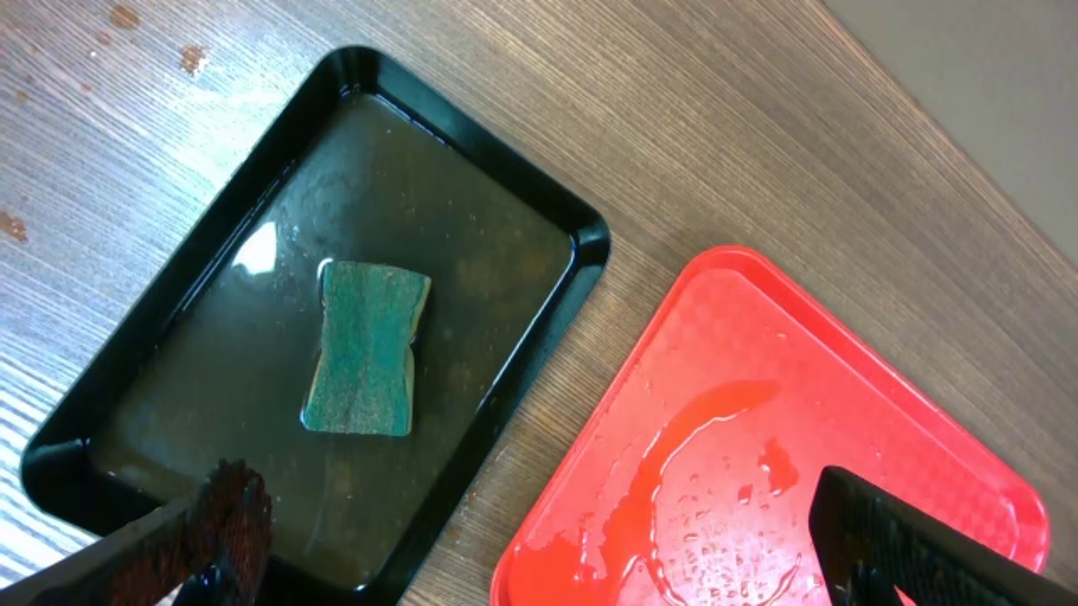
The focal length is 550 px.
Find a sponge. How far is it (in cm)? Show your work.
Position in the image: (373, 293)
Endpoints: (354, 434), (377, 265)
Size in pixels = sqrt((377 - 354)**2 + (434 - 265)**2) = 171 px
Actual size ~ 9.1 cm
Depth = focal length * actual size / size in pixels = 550 * 9.1 / 171 = 29.3 cm
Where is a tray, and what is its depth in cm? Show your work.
Position in the image: (376, 182)
Endpoints: (176, 254), (474, 474)
Size in pixels = sqrt((474 - 176)**2 + (474 - 254)**2) = 370 px
Actual size ~ 20.3 cm
Depth = focal length * actual size / size in pixels = 550 * 20.3 / 370 = 30.2 cm
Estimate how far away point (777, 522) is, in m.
0.39
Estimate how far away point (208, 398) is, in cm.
29.4
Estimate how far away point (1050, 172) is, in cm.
45.4
